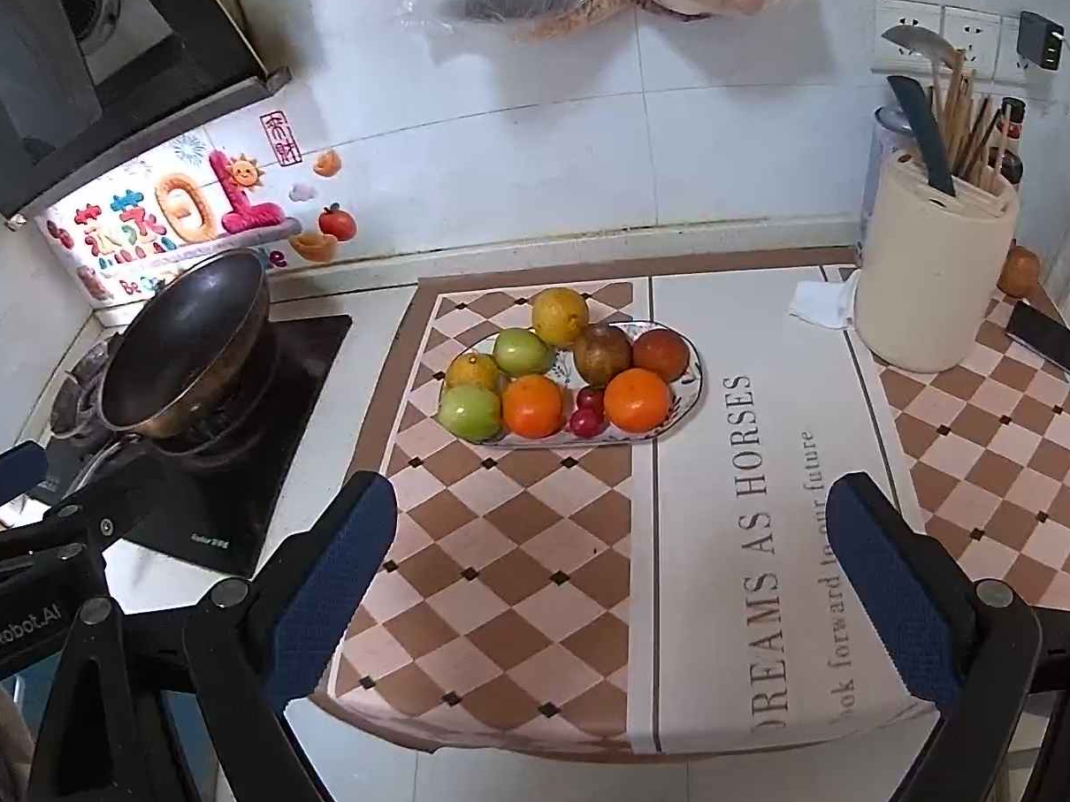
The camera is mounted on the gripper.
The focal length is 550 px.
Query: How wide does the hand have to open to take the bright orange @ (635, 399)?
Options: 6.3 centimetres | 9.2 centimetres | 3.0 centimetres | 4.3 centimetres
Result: 6.3 centimetres
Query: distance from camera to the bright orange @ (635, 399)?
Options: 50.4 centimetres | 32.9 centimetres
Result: 50.4 centimetres
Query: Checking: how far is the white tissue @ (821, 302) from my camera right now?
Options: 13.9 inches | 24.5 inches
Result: 24.5 inches
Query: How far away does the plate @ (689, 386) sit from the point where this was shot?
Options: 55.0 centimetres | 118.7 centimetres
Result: 55.0 centimetres
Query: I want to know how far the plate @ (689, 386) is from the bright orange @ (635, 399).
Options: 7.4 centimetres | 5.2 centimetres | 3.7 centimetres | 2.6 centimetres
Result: 7.4 centimetres
